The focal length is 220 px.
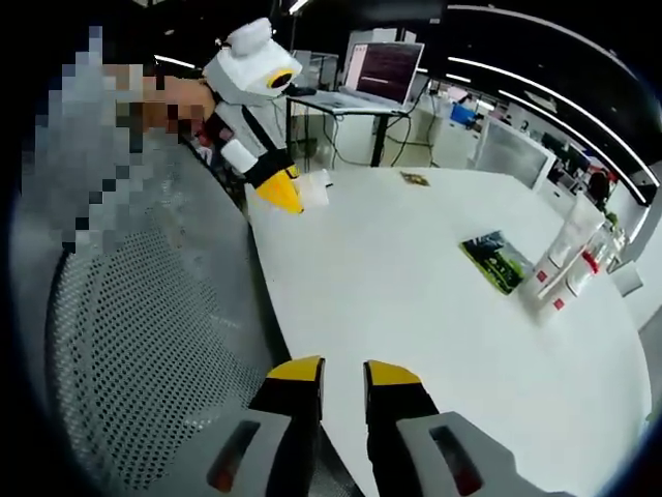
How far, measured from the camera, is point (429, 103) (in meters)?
2.375

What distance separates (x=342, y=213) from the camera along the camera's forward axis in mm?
331

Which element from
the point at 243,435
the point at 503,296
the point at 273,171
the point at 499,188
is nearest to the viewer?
the point at 243,435

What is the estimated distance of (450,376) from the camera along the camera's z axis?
174 millimetres

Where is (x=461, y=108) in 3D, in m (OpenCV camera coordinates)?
(1.476, -1.908, 1.972)

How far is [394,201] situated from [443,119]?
9.025 feet

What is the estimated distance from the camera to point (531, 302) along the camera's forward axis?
246 millimetres

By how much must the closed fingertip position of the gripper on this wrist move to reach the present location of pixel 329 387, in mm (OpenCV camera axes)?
(-24, 52, 34)

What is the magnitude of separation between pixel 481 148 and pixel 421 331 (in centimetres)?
122.4

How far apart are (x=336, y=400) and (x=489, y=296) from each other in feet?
0.777

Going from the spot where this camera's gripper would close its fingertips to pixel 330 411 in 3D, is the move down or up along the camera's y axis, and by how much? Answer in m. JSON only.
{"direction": "down", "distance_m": 0.068}

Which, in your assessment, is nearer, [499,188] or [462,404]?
[462,404]

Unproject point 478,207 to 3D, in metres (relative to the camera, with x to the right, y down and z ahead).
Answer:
(0.310, -0.121, 0.430)

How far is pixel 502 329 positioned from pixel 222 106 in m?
0.379

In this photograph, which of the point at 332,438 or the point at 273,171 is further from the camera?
the point at 273,171

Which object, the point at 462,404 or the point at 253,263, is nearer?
the point at 462,404

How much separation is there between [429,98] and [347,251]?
10.924 feet

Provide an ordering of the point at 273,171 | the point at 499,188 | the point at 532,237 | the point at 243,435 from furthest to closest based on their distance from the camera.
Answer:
the point at 499,188, the point at 532,237, the point at 273,171, the point at 243,435

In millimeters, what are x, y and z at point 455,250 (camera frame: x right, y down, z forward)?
(171, -15, 308)

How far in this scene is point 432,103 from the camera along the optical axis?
7.654ft

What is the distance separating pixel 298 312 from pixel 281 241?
0.346ft

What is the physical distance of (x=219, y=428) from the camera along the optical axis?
0.044 metres

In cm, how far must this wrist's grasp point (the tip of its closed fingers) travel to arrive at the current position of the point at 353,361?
6.4

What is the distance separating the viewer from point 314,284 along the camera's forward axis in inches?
9.26

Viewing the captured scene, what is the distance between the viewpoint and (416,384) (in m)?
0.074

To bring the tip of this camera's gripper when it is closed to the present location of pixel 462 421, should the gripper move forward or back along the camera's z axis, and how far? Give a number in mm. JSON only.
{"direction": "back", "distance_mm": 83}

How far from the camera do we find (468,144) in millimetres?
1972
